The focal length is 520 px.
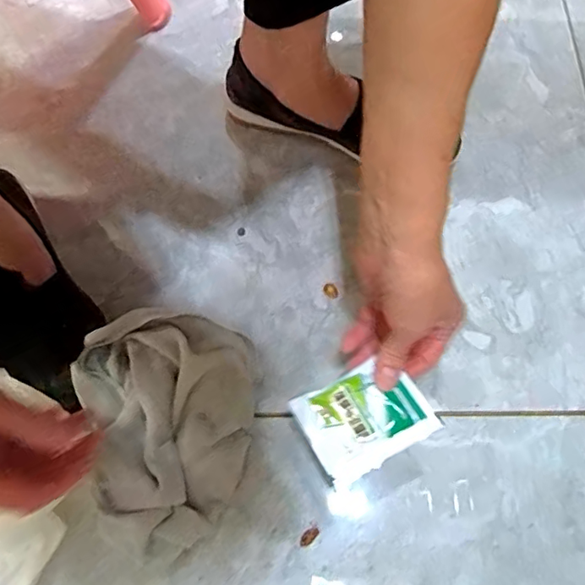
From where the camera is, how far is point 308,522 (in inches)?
16.68

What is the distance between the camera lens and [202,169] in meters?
0.55

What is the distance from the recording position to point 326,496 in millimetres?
430

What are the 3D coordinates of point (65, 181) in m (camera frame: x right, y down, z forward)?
(-0.236, -0.116, 0.542)

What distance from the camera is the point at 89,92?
0.59m

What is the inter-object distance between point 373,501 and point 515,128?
402 mm

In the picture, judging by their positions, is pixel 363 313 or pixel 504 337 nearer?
pixel 363 313

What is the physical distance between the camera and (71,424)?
31.9 centimetres

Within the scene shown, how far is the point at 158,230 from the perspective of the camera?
20.72 inches

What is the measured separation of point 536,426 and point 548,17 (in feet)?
1.55

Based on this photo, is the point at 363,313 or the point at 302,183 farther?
the point at 302,183

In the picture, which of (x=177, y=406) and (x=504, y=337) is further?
(x=504, y=337)

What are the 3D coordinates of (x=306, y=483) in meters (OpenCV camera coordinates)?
(0.012, 0.159, 0.434)

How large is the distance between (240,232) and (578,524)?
0.39 meters

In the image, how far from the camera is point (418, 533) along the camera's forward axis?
41.4 cm

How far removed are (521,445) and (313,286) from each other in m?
0.23

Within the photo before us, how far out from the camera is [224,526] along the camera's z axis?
421 mm

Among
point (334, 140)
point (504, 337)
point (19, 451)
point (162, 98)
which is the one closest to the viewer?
point (19, 451)

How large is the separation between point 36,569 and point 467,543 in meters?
0.32

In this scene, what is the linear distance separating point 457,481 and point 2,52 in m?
0.68

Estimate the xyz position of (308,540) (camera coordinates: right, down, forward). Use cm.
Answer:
(1.3, 19.9, 41.8)

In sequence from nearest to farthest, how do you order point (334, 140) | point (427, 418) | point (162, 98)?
1. point (427, 418)
2. point (334, 140)
3. point (162, 98)

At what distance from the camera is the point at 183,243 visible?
520 mm
